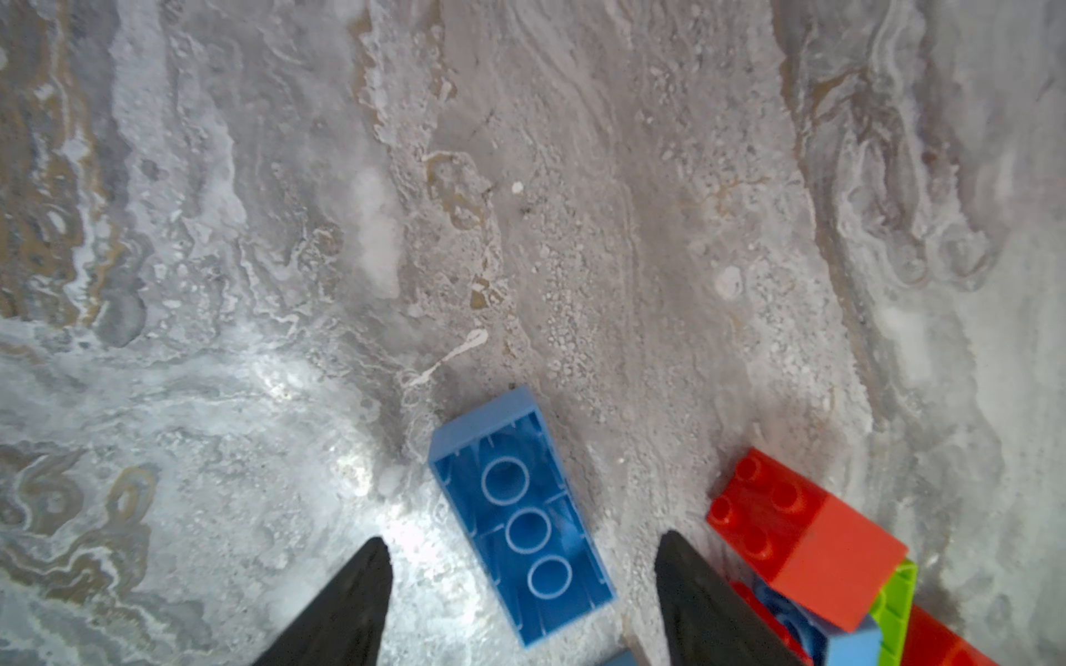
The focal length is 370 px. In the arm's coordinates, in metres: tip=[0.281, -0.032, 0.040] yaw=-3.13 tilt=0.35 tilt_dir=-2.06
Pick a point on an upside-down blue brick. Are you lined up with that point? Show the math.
Upside-down blue brick: pixel (519, 489)
Where the gripper would land: (513, 537)
Offset right in the image ≈ 0.001 m
Offset up in the image ≈ 0.013 m
Image right, in the arm's axes = (cos(yaw), sin(yaw)) = (cos(-3.13), sin(-3.13)) = (-1.000, -0.012)
Image up, in the arm's axes = (-sin(yaw), cos(yaw)) = (0.012, -1.000)
Move = offset right × image right + offset up × image up = 0.001 × (-1.000, -0.012) + 0.013 × (0.012, -1.000) = (-0.001, -0.013) m
New position = tip + move = (0.281, -0.032) + (-0.001, -0.013) = (0.280, -0.045) m
Distance to move = √((-0.001)² + (-0.013)²) = 0.013 m
Lined up (within 0.02 m)? 0.013 < 0.02, so yes
